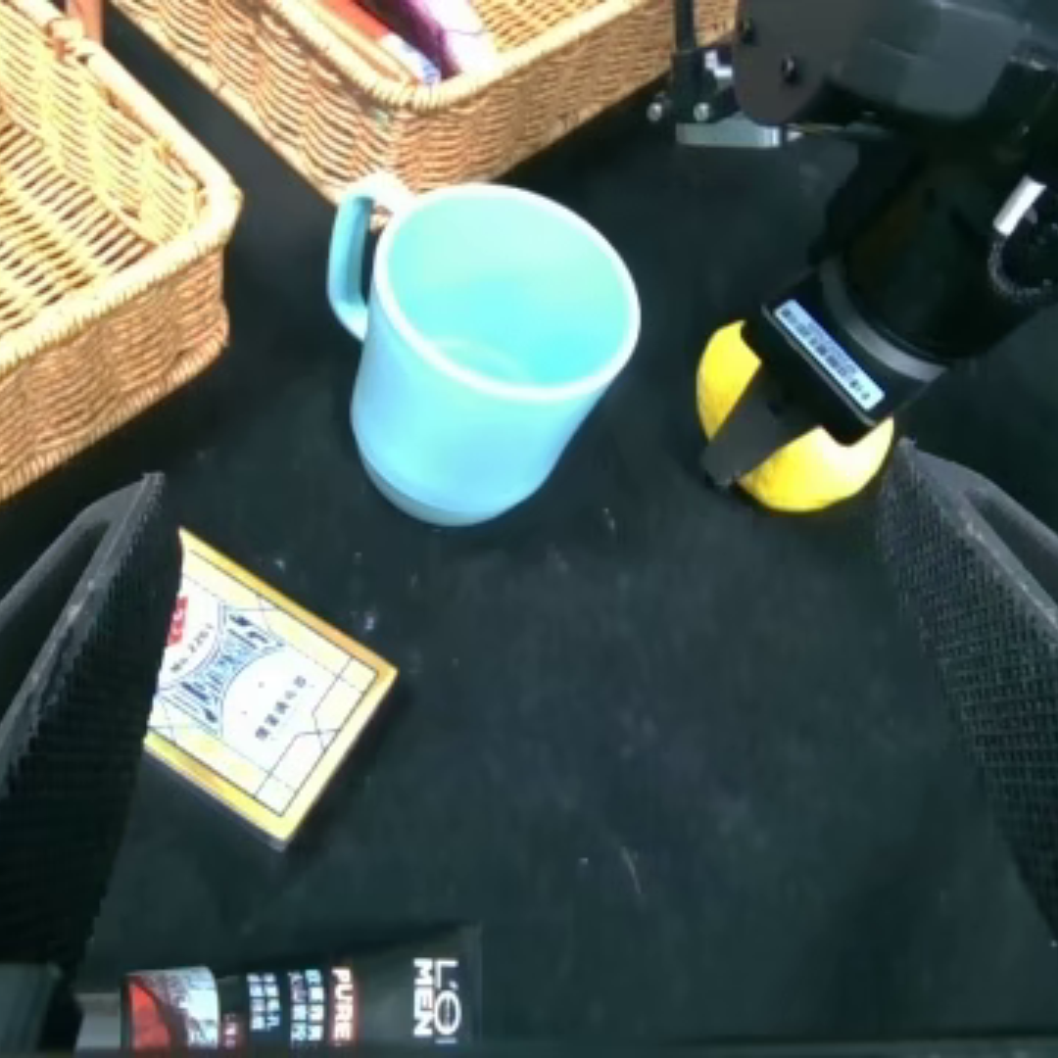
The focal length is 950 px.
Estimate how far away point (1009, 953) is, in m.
0.309
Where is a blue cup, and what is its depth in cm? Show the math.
Pixel: (492, 324)
Endpoints: (465, 523), (492, 186)
Span in the image = sqrt((492 - 465)**2 + (523 - 186)**2) = 338 px
Real span ~ 11.1 cm
Distance = focal length * real span / span in the image = 950 * 11.1 / 338 = 31.2 cm
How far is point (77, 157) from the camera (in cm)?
35.3
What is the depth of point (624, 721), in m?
0.320
